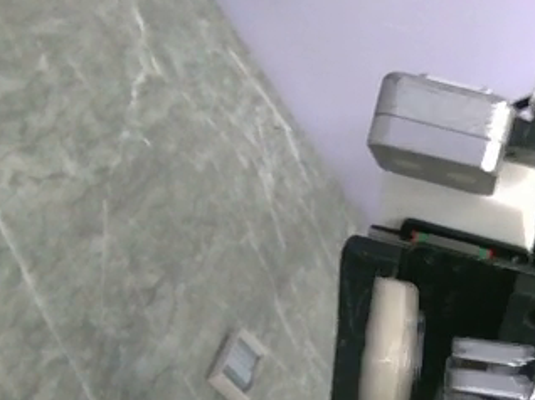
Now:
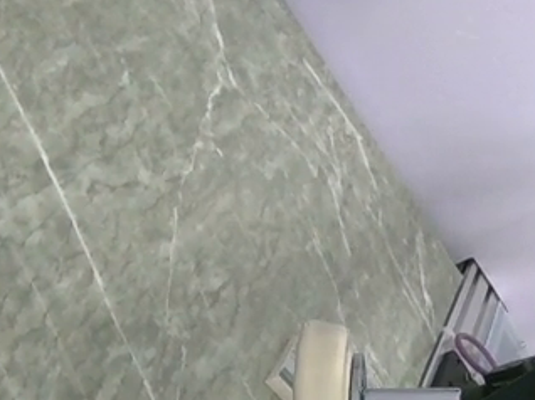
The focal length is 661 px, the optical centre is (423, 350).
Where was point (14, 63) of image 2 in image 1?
out of view
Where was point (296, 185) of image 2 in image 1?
[228, 177]
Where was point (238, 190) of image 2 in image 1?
[169, 183]
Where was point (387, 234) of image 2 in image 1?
[320, 227]
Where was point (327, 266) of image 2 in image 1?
[263, 260]
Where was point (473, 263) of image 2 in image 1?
hidden
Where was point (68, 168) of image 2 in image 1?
out of view
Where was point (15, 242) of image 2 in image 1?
out of view
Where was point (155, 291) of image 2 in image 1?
[89, 289]
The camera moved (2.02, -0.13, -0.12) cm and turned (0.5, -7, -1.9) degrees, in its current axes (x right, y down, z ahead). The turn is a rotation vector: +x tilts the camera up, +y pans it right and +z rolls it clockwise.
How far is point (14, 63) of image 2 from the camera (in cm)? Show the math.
In image 1: out of view, so can't triangulate
Estimated depth ~ 39.2 cm
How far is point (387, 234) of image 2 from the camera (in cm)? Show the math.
In image 1: (320, 227)
Lens distortion: small
Without the rotation = (320, 227) rotated by (-0.5, 7, 1.9) degrees = (406, 232)
Shift in x = 406 - 387 = 19 px
Pixels from centre = 406 - 423 = -17 px
Depth = (focal length * move right - pixels from centre * move ahead) / shift = (661 * 2.02 - (-17) * (-0.12)) / 19 = (1335.22 - 2.04) / 19 = 1333.18 / 19 = 70.2 cm
